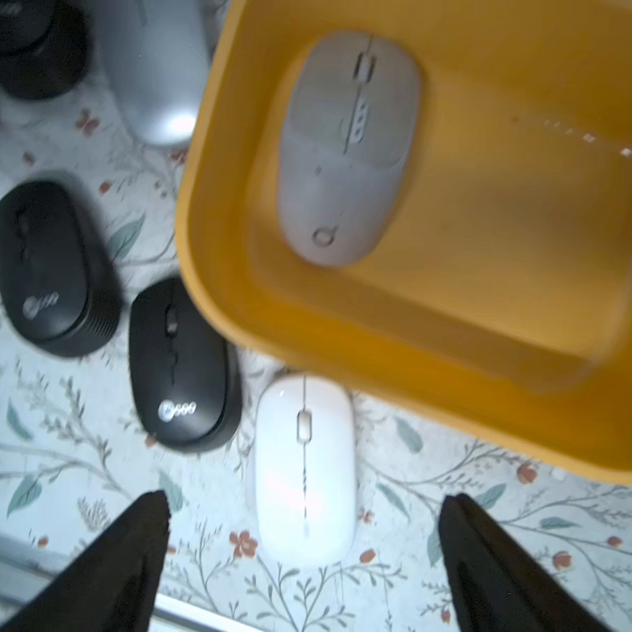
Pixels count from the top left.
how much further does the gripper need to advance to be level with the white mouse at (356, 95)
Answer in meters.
0.127 meters or so.

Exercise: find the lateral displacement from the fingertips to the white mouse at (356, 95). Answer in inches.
0.8 inches to the right to line up with the white mouse at (356, 95).

